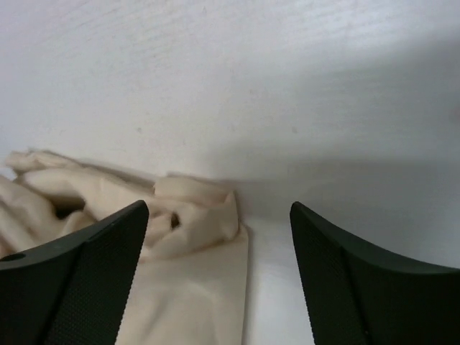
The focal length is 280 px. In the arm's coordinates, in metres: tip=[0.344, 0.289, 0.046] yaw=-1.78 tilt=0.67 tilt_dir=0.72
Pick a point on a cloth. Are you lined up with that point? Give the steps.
Cloth: pixel (190, 264)
Where the gripper would land, going straight down: (246, 184)
Error right in the picture ≈ -0.019 m
Error up in the picture ≈ -0.049 m
Picture right, in the arm's axes = (cos(yaw), sin(yaw)) = (cos(-1.78), sin(-1.78)) = (-0.208, -0.978)
Picture up, in the arm's axes = (-sin(yaw), cos(yaw)) = (0.978, -0.208)
Move = error right × picture right + error up × picture up = -0.019 × (-0.208, -0.978) + (-0.049) × (0.978, -0.208) = (-0.044, 0.029) m
Target = tip + move = (0.344, 0.289) + (-0.044, 0.029) = (0.300, 0.318) m
Distance to move = √((-0.044)² + 0.029²) = 0.053 m
Lined up (within 0.02 m)? 0.053 ≥ 0.02, so no
